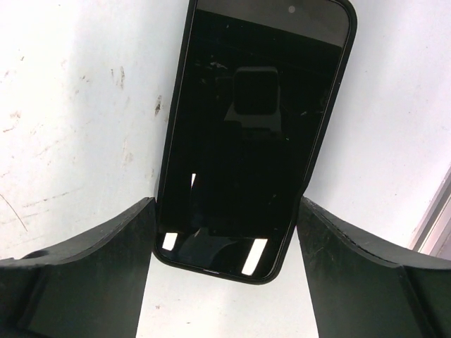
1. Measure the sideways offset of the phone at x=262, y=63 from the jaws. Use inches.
From here, 0.7 inches to the right.
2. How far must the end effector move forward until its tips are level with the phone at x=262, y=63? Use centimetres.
About 4.3 centimetres along the axis.
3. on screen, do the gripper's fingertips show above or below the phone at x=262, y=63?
In the 2D image, the gripper's fingertips are below the phone at x=262, y=63.
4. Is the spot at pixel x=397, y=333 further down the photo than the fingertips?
Yes.
